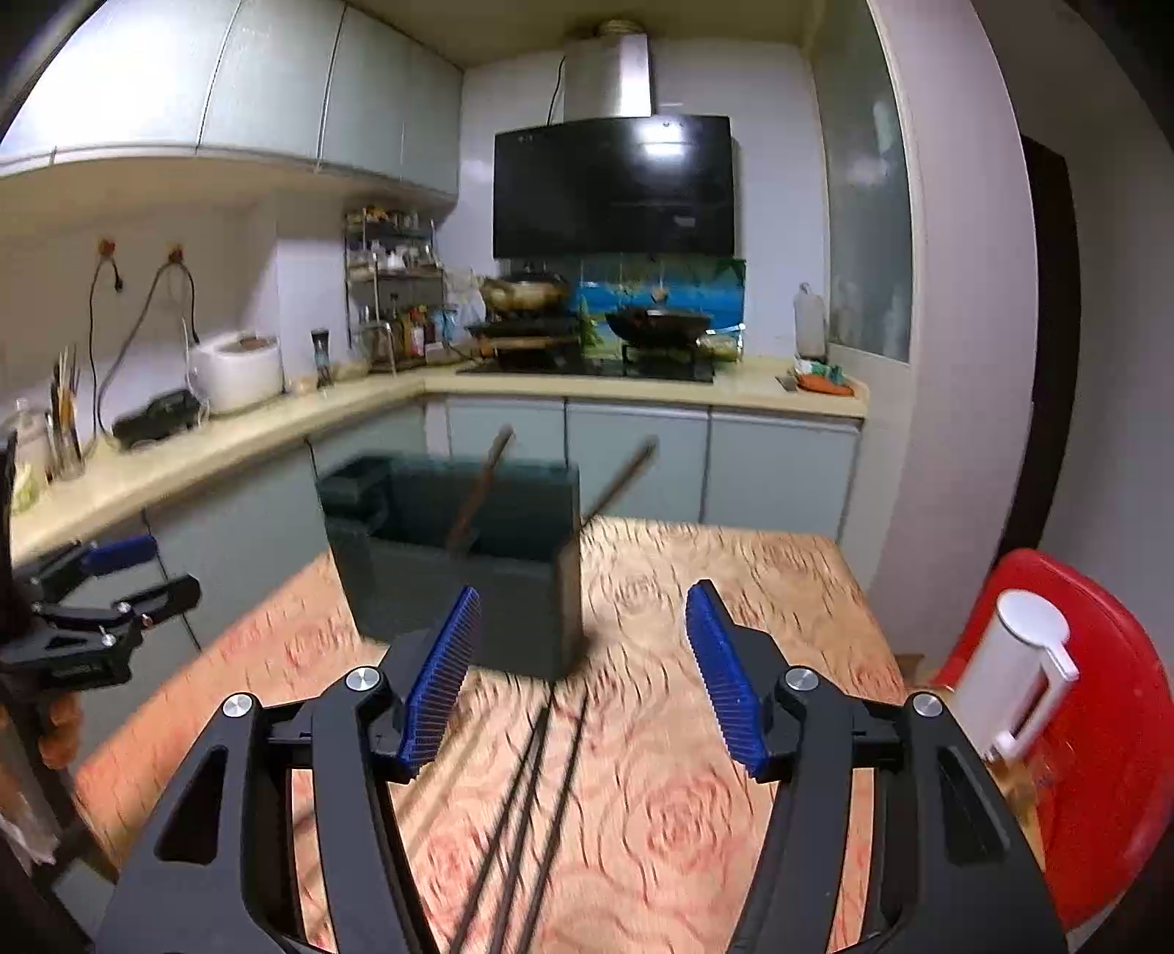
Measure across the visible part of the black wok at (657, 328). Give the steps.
Real size: about 27.5 cm
Opposite edges: (608, 324), (704, 332)
Size in the image = sqrt((704 - 608)^2 + (332 - 324)^2) = 96 px
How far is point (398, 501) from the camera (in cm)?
35.6
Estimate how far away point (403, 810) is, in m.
0.218
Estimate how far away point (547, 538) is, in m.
0.336
